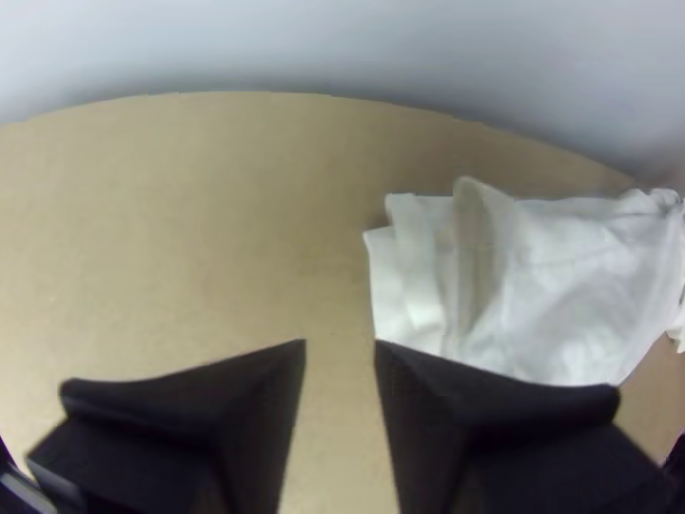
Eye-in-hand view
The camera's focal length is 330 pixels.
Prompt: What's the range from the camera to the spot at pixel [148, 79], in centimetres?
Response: ~28.4cm.

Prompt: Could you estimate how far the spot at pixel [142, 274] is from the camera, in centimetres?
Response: ~14.9cm.

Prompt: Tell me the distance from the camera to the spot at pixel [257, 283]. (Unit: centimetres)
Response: ~16.5cm.

